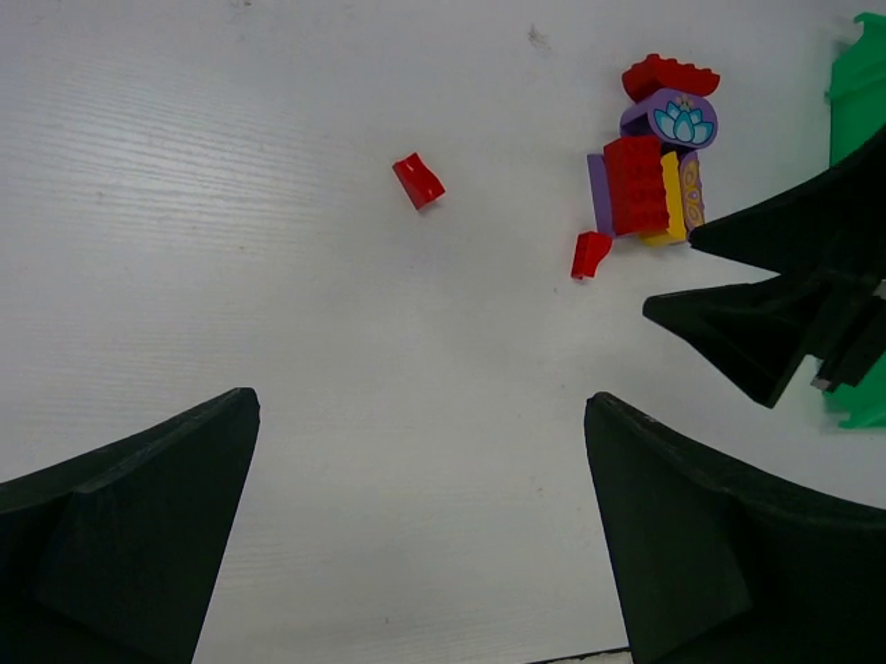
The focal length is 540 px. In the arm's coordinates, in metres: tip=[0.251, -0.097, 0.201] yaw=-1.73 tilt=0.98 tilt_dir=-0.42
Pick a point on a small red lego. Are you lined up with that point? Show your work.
Small red lego: at (420, 183)
Going straight down, the gripper lands at: (317, 382)
Error right in the picture ≈ 0.058 m
Error up in the picture ≈ 0.123 m
Picture right, in the arm's axes = (cos(yaw), sin(yaw)) = (cos(-1.73), sin(-1.73)) = (-0.159, -0.987)
Picture up, in the arm's axes = (-sin(yaw), cos(yaw)) = (0.987, -0.159)
Move = error right × picture right + error up × picture up = 0.058 × (-0.159, -0.987) + 0.123 × (0.987, -0.159) = (0.112, -0.077) m
New position = tip + move = (0.251, -0.097) + (0.112, -0.077) = (0.363, -0.174) m
Length of the move = √(0.112² + (-0.077)²) = 0.136 m
Lined up (within 0.02 m)? 0.136 ≥ 0.02, so no
